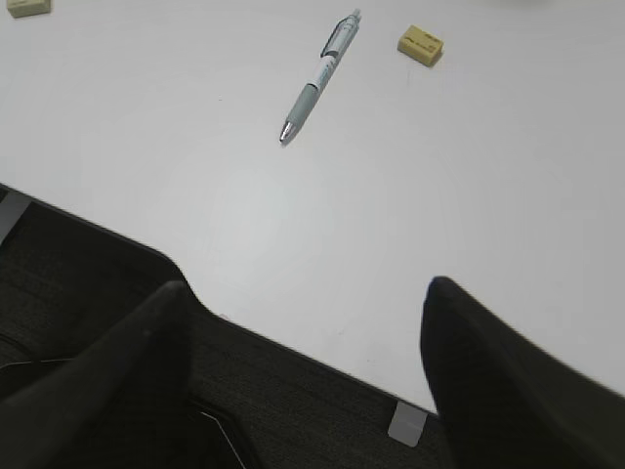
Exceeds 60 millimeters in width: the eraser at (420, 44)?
no
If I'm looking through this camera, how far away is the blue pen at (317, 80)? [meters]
approx. 0.383 meters
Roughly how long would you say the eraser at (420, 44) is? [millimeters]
approx. 36 millimeters
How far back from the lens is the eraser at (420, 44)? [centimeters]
approx. 39.7 centimeters
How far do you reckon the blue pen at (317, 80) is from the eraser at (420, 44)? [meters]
approx. 0.092 meters
